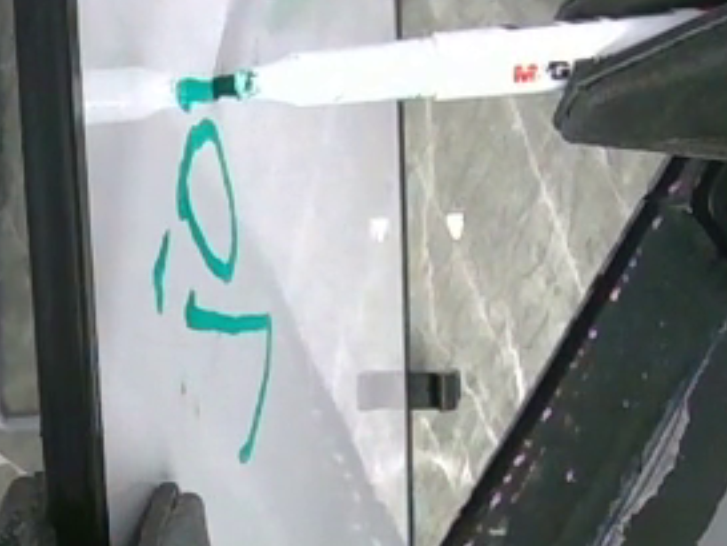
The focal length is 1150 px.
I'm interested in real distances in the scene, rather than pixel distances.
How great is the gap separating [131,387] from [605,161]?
396 mm

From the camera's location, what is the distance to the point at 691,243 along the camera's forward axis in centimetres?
52.9

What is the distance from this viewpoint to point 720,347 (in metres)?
0.543

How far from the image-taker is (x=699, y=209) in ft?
1.737

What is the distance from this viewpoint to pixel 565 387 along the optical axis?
1.596 ft

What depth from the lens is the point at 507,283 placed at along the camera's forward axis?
1.538 feet

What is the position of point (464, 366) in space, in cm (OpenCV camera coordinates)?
(3.7, 3.7, 45.5)

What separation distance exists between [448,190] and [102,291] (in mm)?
335

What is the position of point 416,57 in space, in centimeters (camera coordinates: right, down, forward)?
(0.7, -3.1, 17.5)

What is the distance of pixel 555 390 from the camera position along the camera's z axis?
0.484 metres

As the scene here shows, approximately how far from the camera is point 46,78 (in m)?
0.115

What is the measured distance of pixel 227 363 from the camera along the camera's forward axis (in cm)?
17.3

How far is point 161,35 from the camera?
144 mm

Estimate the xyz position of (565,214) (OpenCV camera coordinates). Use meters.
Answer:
(0.079, -0.022, 0.487)
